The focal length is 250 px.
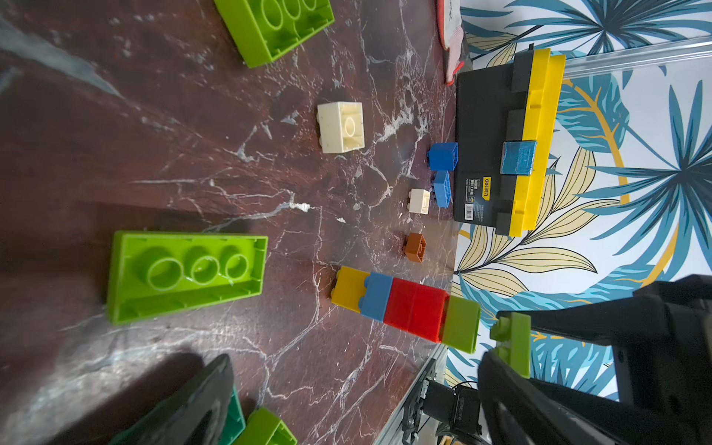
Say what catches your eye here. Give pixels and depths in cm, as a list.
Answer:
- dark green brick (235,417): 12.9 cm
- loose lime-green oblong brick (184,273): 11.2 cm

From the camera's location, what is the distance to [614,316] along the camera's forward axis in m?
0.14

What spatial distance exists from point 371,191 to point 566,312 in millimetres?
183

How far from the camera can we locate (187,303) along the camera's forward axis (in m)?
0.11

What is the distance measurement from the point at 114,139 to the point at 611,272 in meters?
0.91

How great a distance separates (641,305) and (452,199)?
520mm

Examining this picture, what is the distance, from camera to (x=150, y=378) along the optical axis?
0.11 metres

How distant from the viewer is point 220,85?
12.6 cm

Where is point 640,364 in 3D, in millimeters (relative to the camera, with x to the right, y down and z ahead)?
(177, 83, 155)

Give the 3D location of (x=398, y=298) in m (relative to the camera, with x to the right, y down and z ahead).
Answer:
(0.031, 0.052, 0.179)

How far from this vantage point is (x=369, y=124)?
0.25 m

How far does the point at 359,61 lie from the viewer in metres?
0.23

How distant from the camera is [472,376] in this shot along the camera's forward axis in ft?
2.60

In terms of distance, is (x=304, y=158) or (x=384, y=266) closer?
(x=304, y=158)

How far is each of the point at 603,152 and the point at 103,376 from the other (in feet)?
3.09

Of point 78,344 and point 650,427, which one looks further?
point 650,427

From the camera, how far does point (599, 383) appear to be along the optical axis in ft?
2.05

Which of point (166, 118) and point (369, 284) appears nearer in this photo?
point (166, 118)
